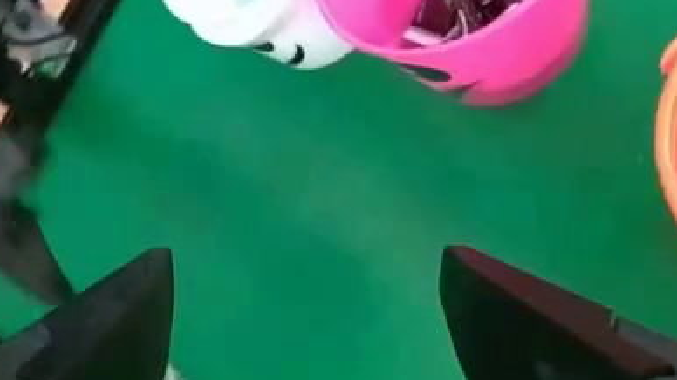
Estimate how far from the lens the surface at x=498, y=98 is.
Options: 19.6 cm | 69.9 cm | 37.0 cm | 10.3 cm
37.0 cm

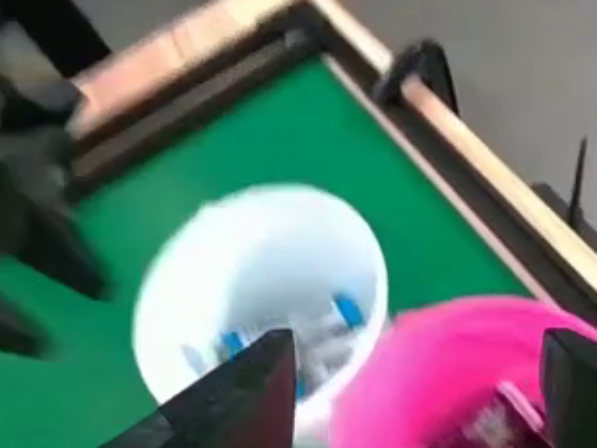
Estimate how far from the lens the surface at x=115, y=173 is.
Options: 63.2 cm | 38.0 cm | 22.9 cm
63.2 cm

